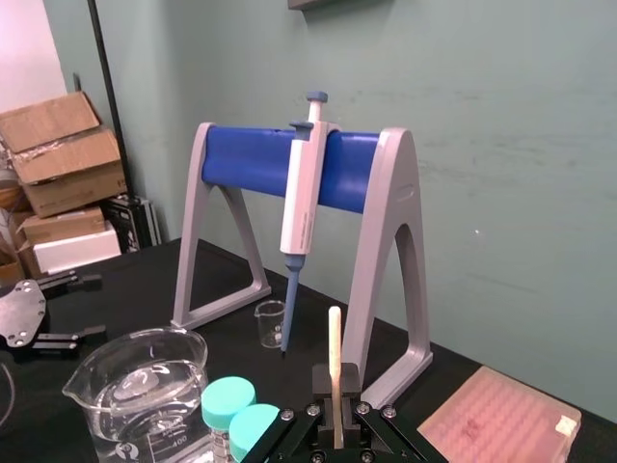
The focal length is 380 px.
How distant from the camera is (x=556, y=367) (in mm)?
655

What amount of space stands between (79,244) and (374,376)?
1.57 metres

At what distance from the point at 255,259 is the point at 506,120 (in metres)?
0.46

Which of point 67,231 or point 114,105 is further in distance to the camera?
point 67,231

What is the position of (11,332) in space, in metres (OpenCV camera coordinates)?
(-0.276, 0.087, 0.345)

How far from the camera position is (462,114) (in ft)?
2.13

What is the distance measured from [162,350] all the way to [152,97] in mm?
1399

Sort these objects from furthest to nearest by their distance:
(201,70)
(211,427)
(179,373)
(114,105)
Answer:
(201,70), (114,105), (179,373), (211,427)

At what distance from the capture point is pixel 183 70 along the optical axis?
125.4cm

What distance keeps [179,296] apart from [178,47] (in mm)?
1036

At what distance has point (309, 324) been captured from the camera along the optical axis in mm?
537

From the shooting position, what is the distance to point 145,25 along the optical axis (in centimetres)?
135.4

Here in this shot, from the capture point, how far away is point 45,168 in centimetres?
152.9

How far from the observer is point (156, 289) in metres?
0.65

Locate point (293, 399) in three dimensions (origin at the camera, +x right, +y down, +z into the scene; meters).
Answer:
(-0.020, 0.172, 0.402)

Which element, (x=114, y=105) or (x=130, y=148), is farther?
(x=130, y=148)

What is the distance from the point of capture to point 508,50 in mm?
575

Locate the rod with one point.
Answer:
[335, 352]
